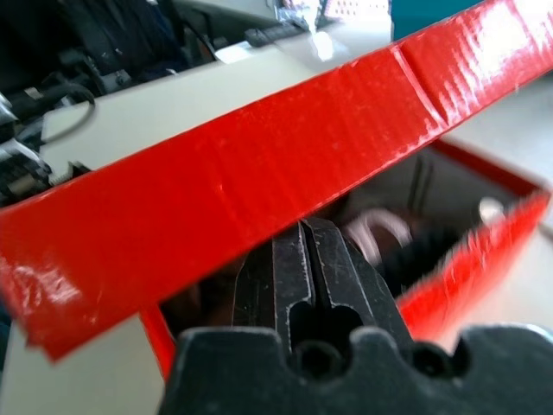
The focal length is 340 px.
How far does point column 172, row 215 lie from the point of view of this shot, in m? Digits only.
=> 0.070
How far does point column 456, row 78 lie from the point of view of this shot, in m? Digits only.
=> 0.091
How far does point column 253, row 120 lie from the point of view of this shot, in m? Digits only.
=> 0.077
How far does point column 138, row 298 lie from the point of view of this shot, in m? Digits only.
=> 0.068
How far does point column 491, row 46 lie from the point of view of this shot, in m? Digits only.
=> 0.096
